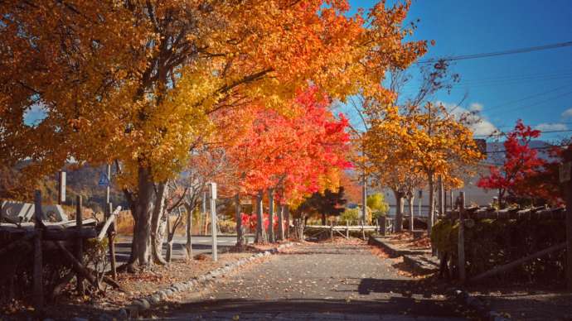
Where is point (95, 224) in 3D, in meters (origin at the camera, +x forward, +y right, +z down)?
(12.23, -3.75, 1.27)

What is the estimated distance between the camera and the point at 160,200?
17.2 metres

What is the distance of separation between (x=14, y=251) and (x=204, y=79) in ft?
18.8

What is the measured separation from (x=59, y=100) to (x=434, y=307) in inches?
307

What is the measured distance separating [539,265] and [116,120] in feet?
29.3

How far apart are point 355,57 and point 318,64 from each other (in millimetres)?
1549

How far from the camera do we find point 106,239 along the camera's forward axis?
466 inches

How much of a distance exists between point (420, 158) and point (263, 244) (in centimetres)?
1136

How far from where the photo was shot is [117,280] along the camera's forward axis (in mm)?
13609

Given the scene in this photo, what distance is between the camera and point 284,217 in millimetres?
51031

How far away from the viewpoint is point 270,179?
110 feet

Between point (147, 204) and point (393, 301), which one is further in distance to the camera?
point (147, 204)

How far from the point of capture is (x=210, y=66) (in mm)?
13859

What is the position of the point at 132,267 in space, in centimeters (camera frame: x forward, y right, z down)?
(1526, -378, 264)

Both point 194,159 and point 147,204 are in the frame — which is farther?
point 194,159

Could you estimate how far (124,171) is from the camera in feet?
50.3

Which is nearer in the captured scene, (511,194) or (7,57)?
(7,57)

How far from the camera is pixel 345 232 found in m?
50.0

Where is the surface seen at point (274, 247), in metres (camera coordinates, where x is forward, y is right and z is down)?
(30.20, -0.54, 4.26)

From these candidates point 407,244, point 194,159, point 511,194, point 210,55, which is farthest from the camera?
point 511,194

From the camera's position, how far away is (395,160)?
26.7 meters

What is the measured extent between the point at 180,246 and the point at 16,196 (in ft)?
27.5

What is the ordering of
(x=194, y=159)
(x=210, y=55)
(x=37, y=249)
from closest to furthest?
1. (x=37, y=249)
2. (x=210, y=55)
3. (x=194, y=159)
